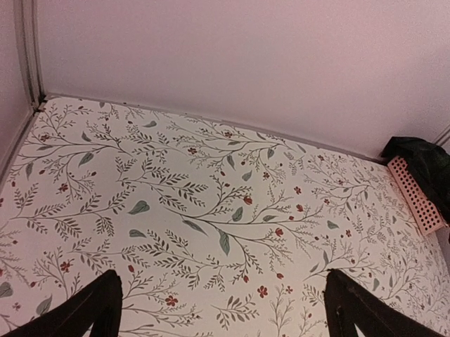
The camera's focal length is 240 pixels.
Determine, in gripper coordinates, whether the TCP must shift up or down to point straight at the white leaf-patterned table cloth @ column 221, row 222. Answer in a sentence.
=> For pointing at the white leaf-patterned table cloth @ column 221, row 222, the required vertical shift in the gripper's own frame is down.
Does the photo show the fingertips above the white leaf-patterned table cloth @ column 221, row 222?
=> No.
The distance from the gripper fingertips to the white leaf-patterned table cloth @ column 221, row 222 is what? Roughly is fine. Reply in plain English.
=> Straight-line range from the fingertips to the white leaf-patterned table cloth @ column 221, row 222: 10 in.
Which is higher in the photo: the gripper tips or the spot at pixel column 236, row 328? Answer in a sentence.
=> The gripper tips are higher in the photo.
